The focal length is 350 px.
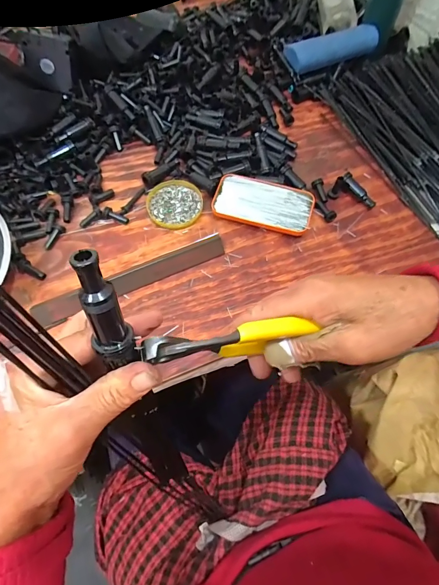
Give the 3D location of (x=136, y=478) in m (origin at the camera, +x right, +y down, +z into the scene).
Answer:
(-0.130, 0.291, 0.549)

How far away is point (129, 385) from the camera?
0.698 feet

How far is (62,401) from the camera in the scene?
208 millimetres

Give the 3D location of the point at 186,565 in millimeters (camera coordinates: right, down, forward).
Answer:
(-43, 351, 453)

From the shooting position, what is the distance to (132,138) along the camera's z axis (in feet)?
1.97

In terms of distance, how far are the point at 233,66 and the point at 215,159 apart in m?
0.25

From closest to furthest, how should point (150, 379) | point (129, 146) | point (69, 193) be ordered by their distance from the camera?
1. point (150, 379)
2. point (69, 193)
3. point (129, 146)

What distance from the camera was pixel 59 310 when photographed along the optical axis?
46.4 cm

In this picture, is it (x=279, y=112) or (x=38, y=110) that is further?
(x=279, y=112)

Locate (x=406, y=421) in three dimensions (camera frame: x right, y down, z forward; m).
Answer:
(0.365, 0.251, 0.688)

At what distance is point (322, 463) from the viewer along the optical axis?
18.75 inches

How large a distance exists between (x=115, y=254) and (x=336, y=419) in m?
0.41

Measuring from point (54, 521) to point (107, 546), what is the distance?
1.328 ft

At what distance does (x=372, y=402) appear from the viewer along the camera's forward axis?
722 mm

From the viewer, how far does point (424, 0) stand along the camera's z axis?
0.64 m

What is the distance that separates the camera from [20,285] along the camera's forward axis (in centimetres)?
48.2

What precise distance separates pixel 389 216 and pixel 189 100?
39.6 cm

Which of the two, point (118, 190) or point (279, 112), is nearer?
point (118, 190)

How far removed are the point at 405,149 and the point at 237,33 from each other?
413mm

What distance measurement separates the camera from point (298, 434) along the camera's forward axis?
1.654 feet

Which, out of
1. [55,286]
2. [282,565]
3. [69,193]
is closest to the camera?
[282,565]

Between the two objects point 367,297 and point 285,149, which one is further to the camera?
point 285,149

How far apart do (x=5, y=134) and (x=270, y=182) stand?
416mm
